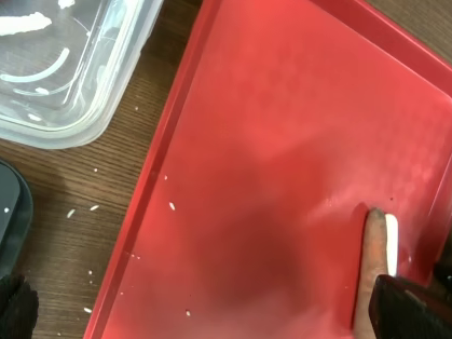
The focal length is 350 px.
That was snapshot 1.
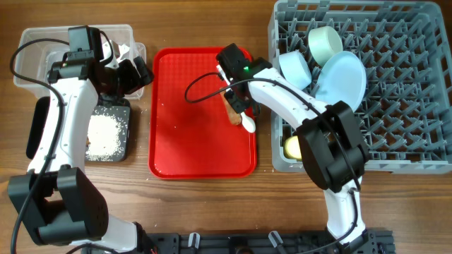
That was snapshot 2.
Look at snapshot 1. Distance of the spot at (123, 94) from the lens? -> around 8.4in
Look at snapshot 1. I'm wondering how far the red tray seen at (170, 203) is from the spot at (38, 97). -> around 4.1in
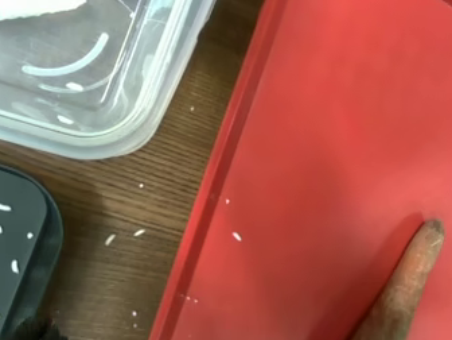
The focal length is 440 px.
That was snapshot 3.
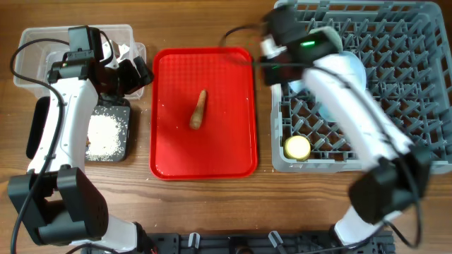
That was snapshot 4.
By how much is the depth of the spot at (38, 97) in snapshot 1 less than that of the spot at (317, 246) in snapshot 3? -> 2.5in
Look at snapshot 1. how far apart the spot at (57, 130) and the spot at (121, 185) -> around 2.0in
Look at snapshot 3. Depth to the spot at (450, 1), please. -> around 10.1in
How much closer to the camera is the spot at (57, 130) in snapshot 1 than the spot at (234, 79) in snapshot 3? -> 1.3in
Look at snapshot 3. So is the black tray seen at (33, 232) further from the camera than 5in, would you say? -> yes
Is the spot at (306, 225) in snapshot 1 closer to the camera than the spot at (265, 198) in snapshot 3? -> no
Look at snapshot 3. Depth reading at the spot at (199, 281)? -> around 9.3in
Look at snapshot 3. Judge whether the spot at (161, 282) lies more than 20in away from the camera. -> no
